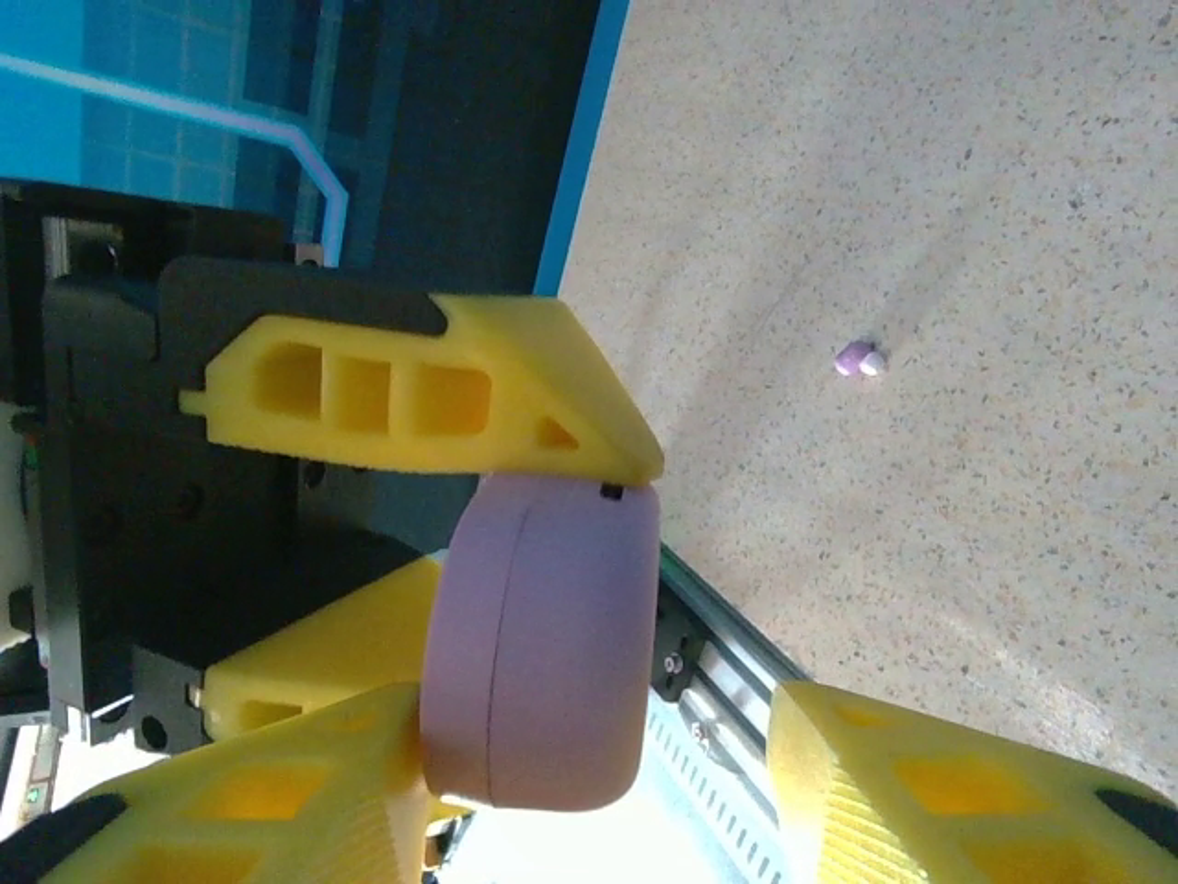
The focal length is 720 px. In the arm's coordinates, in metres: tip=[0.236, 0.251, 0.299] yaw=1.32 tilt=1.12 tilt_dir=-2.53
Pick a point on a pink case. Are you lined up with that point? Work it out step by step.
Pink case: at (542, 625)
Where the gripper would land if lowered straight down: (602, 717)
Offset right in the picture: about 0.007 m (measured parallel to the ground, though from here the point appears left of the landing spot)
Offset up in the picture: about 0.013 m
Picture right, in the arm's axes = (cos(yaw), sin(yaw)) = (cos(1.32), sin(1.32)) = (0.248, 0.969)
Picture up, in the arm's axes = (-sin(yaw), cos(yaw)) = (-0.969, 0.248)
Move = offset right * picture right + offset up * picture up = 0.007 * (0.248, 0.969) + 0.013 * (-0.969, 0.248) = (-0.011, 0.010) m
Target = tip + move = (0.236, 0.251) + (-0.011, 0.010) = (0.225, 0.261) m
Length of the move = sqrt((-0.011)^2 + 0.010^2) = 0.015 m
Lined up (within 0.02 m)? 0.015 < 0.02, so yes
